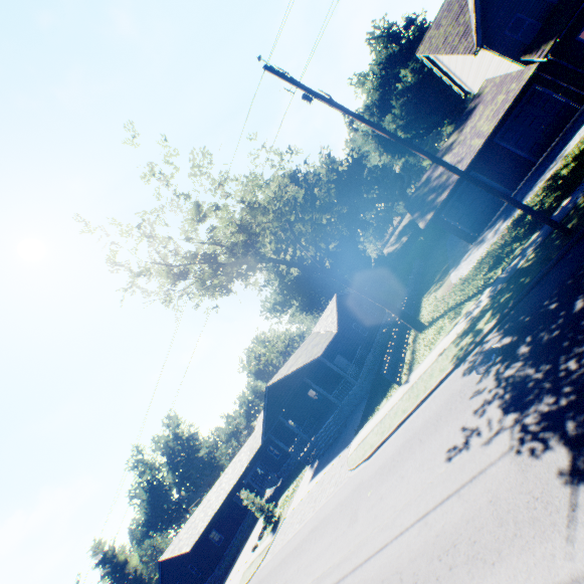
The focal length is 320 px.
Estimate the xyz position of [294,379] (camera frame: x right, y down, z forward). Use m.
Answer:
(0.25, 7.02, 26.06)

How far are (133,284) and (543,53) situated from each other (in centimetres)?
2686

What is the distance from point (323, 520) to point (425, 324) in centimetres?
1248

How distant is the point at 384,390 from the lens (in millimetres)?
19763

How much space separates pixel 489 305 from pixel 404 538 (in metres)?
8.61

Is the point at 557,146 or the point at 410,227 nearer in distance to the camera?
the point at 557,146

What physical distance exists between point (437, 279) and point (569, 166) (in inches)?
524

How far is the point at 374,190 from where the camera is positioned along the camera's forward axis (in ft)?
179

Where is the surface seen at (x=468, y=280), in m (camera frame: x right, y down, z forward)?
(9.77, -0.62, 17.38)

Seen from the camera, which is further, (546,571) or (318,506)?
(318,506)

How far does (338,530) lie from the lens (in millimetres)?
12913

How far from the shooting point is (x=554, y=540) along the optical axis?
15.7 ft

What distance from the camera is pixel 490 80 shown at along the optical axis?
22317 millimetres

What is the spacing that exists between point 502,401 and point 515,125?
767 inches

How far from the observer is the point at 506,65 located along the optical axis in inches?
762

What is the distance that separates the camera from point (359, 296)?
37014mm

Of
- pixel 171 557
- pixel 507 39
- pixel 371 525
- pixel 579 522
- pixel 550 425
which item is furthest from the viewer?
pixel 171 557

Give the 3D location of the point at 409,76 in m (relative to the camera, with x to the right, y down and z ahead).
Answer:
(18.66, -33.91, 49.52)

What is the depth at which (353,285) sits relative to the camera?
69.9 feet

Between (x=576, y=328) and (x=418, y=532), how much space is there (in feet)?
20.2

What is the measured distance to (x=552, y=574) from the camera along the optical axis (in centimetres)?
452

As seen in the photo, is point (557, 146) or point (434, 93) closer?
point (557, 146)

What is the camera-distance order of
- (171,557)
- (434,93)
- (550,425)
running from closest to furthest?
(550,425)
(171,557)
(434,93)
